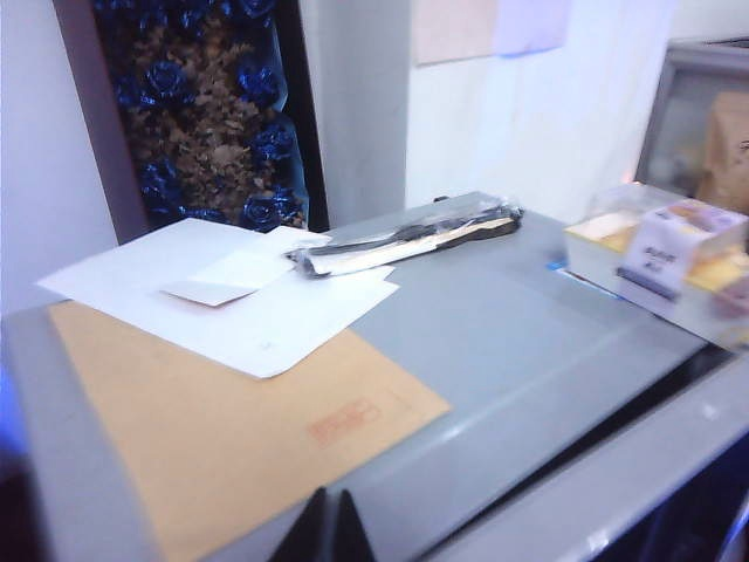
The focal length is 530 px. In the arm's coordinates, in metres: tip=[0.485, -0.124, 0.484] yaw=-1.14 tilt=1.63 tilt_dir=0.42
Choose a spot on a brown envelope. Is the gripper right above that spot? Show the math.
Brown envelope: at (221, 426)
Where the gripper would land: below the picture
Gap right in the picture ≈ -0.075 m
Gap up in the picture ≈ 0.134 m
Picture right, in the arm's axes = (cos(yaw), sin(yaw)) = (cos(-1.14), sin(-1.14)) = (0.418, -0.909)
Picture up, in the arm's axes = (-sin(yaw), cos(yaw)) = (0.909, 0.418)
Move = gap right × picture right + gap up × picture up = -0.075 × (0.418, -0.909) + 0.134 × (0.909, 0.418) = (0.090, 0.124) m
New position = tip + move = (0.485, -0.124) + (0.090, 0.124) = (0.575, 0.000) m
Length of the move = √(0.090² + 0.124²) = 0.153 m
Lined up (within 0.02 m)? 0.153 ≥ 0.02, so no
